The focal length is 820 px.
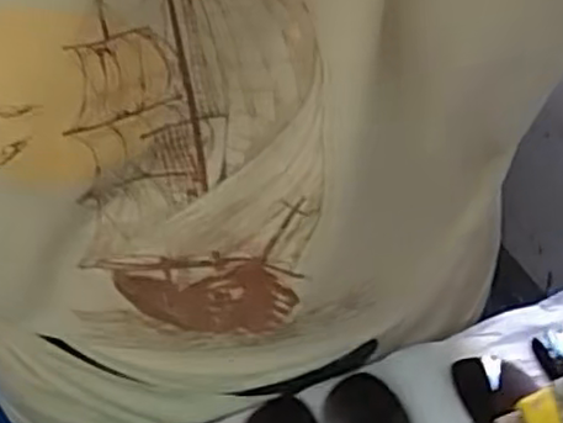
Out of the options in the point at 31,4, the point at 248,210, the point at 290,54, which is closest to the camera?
the point at 31,4

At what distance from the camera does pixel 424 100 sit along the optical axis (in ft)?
0.960

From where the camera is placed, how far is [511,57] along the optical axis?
286 mm

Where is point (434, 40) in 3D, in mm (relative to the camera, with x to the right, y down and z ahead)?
(51, -57, 273)

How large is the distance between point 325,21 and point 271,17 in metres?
0.018

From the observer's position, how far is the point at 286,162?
12.04 inches

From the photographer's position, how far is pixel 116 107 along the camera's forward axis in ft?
0.909

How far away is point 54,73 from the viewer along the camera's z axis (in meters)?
0.260

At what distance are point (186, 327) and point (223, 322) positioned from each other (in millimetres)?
17

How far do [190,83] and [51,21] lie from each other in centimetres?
5.2

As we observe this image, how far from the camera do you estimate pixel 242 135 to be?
30.5 cm

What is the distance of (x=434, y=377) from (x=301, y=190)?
18.7 cm

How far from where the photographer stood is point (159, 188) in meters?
0.321

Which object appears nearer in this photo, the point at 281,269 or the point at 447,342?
the point at 281,269

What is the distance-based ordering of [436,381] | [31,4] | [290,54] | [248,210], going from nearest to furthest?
[31,4], [290,54], [248,210], [436,381]

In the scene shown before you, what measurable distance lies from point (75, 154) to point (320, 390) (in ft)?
0.717

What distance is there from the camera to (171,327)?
36.9 centimetres

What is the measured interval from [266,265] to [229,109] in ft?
0.246

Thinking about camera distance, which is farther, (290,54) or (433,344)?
(433,344)

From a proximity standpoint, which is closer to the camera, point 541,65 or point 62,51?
point 62,51

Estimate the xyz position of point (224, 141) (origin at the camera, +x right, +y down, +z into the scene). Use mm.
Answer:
(-21, -26, 307)

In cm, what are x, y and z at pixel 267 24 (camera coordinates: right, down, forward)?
(-0.4, -6.2, 27.4)

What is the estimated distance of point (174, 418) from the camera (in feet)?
1.643
